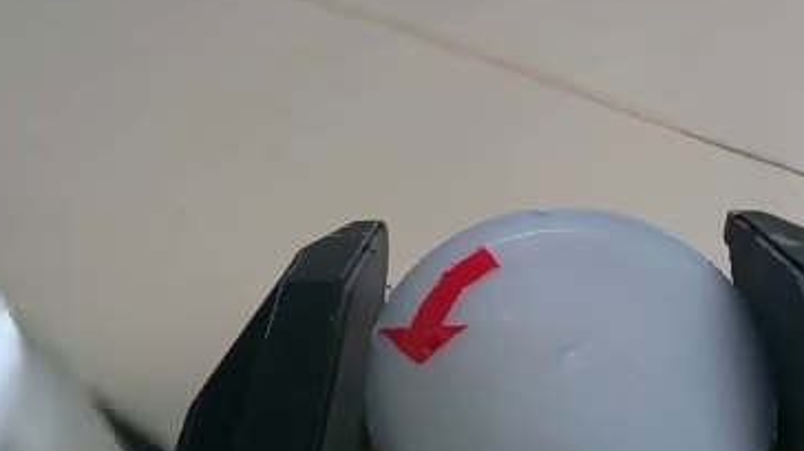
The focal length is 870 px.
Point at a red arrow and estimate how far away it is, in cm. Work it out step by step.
Location: (427, 334)
Endpoints: (400, 349), (496, 263)
Apparent size = √((496 - 400)² + (349 - 263)²) = 129 px
Actual size ≈ 1.7 cm
Distance from the camera = focal length × actual size / apparent size = 870 × 1.7 / 129 = 11.5 cm
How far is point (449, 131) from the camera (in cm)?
53.0
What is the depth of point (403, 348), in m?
0.109
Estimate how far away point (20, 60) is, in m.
0.619
